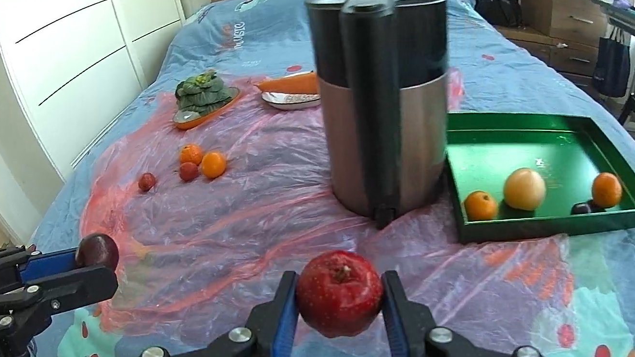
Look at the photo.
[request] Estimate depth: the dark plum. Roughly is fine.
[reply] I'd estimate 255 mm.
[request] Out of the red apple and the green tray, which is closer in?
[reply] That would be the red apple.
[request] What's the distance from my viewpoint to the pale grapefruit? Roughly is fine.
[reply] Somewhere near 278 mm.
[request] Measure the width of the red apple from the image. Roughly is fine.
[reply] I'd say 32 mm.
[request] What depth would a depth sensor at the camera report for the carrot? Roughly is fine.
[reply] Its depth is about 558 mm.
